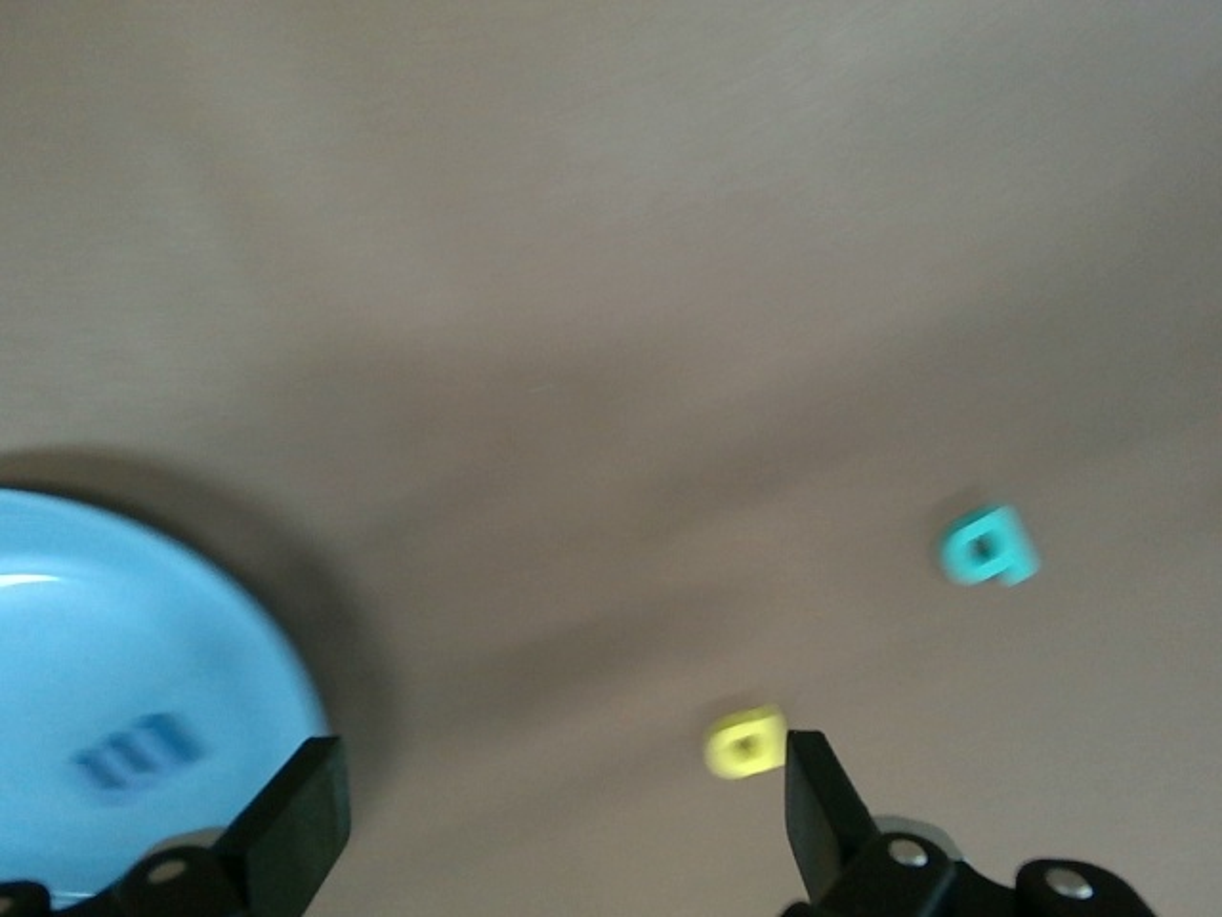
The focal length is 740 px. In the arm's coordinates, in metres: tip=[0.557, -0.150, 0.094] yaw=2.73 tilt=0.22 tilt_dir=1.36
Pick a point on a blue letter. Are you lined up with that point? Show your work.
Blue letter: pixel (986, 545)
Spot straight below the gripper: (574, 555)
Error right in the image ≈ 0.150 m
Error up in the image ≈ -0.001 m
Image right, in the arm's axes = (cos(yaw), sin(yaw)) = (cos(2.73), sin(2.73)) = (-0.916, 0.400)
Image up, in the arm's axes = (-sin(yaw), cos(yaw)) = (-0.400, -0.916)
Move = error right * image right + error up * image up = 0.150 * (-0.916, 0.400) + (-0.001) * (-0.400, -0.916) = (-0.137, 0.061) m
Target = tip + move = (0.557, -0.150) + (-0.137, 0.061) = (0.420, -0.089) m
Distance to move = sqrt((-0.137)^2 + 0.061^2) = 0.150 m
Lined up (within 0.02 m)? 0.150 >= 0.02, so no
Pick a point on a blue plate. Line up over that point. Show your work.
Blue plate: pixel (159, 698)
Spot straight below the gripper: (574, 555)
Error right in the image ≈ -0.150 m
Error up in the image ≈ -0.048 m
Image right, in the arm's axes = (cos(yaw), sin(yaw)) = (cos(2.73), sin(2.73)) = (-0.916, 0.400)
Image up, in the arm's axes = (-sin(yaw), cos(yaw)) = (-0.400, -0.916)
Move = error right * image right + error up * image up = -0.150 * (-0.916, 0.400) + (-0.048) * (-0.400, -0.916) = (0.157, -0.016) m
Target = tip + move = (0.557, -0.150) + (0.157, -0.016) = (0.714, -0.166) m
Distance to move = sqrt(0.157^2 + (-0.016)^2) = 0.158 m
Lined up before moving (within 0.02 m)? 0.158 >= 0.02, so no
